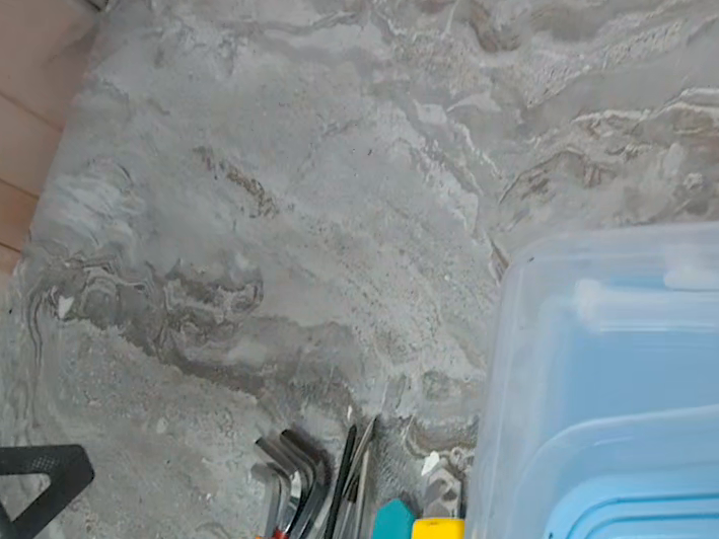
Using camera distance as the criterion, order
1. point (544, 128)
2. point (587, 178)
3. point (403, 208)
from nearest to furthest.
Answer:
point (587, 178)
point (544, 128)
point (403, 208)

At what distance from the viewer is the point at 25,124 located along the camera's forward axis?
774mm

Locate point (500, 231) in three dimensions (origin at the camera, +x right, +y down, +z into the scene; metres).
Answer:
(0.077, -0.019, 0.360)

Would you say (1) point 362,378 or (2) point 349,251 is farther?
(2) point 349,251

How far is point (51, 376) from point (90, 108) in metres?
0.25

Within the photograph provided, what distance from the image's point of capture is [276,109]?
20.60 inches

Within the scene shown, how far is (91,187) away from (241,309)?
0.25 m

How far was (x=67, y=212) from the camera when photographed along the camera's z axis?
659 mm

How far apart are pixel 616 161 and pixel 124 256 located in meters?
0.40

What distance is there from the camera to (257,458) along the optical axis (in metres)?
0.42

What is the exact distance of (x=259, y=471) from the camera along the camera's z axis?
1.329 feet

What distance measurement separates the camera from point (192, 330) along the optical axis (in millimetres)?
495

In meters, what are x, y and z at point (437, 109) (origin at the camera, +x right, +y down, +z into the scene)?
(0.050, -0.090, 0.422)

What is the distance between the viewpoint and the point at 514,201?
0.36m

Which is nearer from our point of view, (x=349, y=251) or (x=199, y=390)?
(x=349, y=251)

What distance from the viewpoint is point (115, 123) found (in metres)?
0.66

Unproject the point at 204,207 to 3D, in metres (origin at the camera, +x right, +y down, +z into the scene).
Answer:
(-0.107, -0.040, 0.536)

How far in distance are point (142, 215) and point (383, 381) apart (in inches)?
11.39

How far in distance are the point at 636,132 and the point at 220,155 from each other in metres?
0.32

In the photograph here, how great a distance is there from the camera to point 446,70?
42.7 centimetres

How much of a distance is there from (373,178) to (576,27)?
146 millimetres

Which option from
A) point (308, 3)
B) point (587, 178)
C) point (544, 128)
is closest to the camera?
point (587, 178)

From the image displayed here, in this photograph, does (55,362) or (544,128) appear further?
(55,362)
